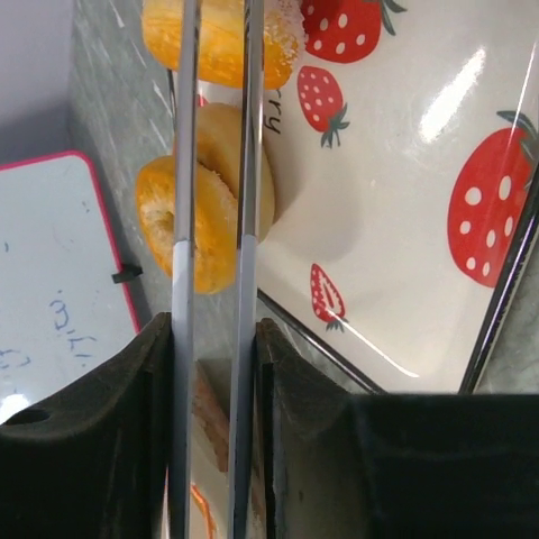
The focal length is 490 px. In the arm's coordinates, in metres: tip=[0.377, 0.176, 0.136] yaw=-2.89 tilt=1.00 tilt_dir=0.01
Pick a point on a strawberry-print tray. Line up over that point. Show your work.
Strawberry-print tray: at (426, 109)
Where the gripper would land: (472, 212)
Offset right in the image ≈ -0.034 m
Offset up in the image ≈ 0.033 m
Image right, in the arm's axes = (cos(yaw), sin(yaw)) = (cos(-2.89), sin(-2.89)) = (-0.969, -0.249)
Image up, in the arm's axes = (-sin(yaw), cos(yaw)) = (0.249, -0.969)
Move = offset right · image right + offset up · image up = -0.034 · (-0.969, -0.249) + 0.033 · (0.249, -0.969) = (0.041, -0.024) m
Goal = tip + move = (0.377, 0.176) + (0.041, -0.024) = (0.418, 0.152) m
Distance to move = √(0.041² + (-0.024)²) = 0.048 m
Lined up before moving (within 0.02 m)? 0.048 ≥ 0.02, so no
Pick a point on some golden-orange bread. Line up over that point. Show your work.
Golden-orange bread: at (213, 44)
Where the gripper would land: (472, 212)
Offset right in the image ≈ -0.105 m
Offset up in the image ≈ 0.052 m
Image right, in the arm's axes = (cos(yaw), sin(yaw)) = (cos(-2.89), sin(-2.89)) = (-0.969, -0.249)
Image up, in the arm's axes = (-sin(yaw), cos(yaw)) = (0.249, -0.969)
Move = offset right · image right + offset up · image up = -0.105 · (-0.969, -0.249) + 0.052 · (0.249, -0.969) = (0.115, -0.024) m
Goal = tip + move = (0.377, 0.176) + (0.115, -0.024) = (0.492, 0.152) m
Distance to move = √(0.115² + (-0.024)²) = 0.117 m
Lined up before moving (within 0.02 m)? 0.117 ≥ 0.02, so no
